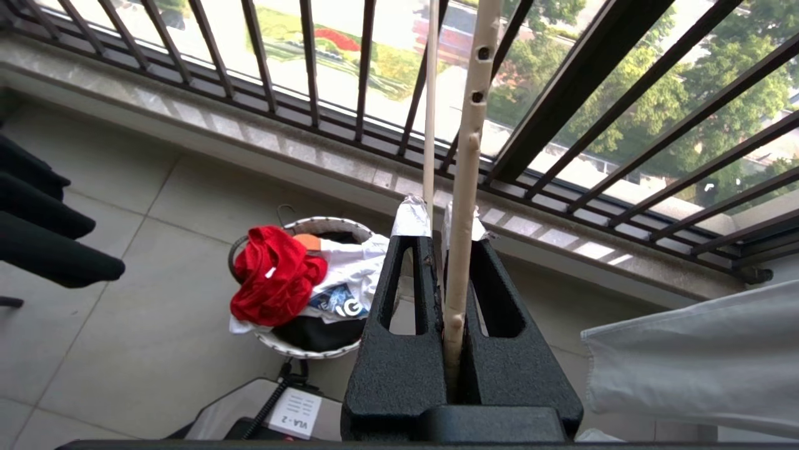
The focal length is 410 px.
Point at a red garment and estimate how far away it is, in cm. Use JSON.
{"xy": [270, 299], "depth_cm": 88.7}
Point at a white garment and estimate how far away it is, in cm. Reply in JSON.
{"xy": [695, 363], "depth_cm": 66.7}
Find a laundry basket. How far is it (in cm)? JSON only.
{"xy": [314, 225], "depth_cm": 105.7}
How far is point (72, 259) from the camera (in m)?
0.681
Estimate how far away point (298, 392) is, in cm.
97.9
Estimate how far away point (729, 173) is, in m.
0.887
